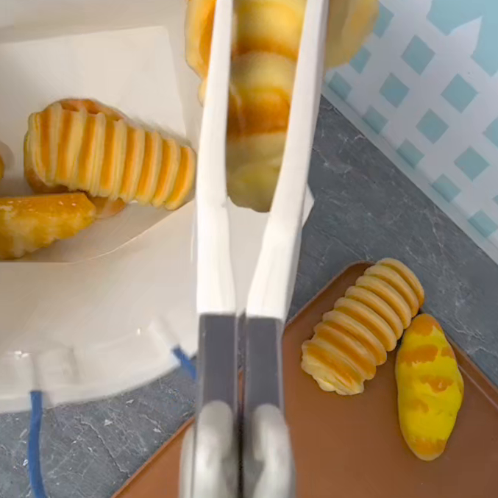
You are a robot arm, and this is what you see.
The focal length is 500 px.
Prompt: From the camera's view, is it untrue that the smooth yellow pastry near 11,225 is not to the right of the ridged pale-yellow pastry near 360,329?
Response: no

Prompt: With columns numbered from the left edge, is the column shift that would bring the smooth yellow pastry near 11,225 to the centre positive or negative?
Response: positive

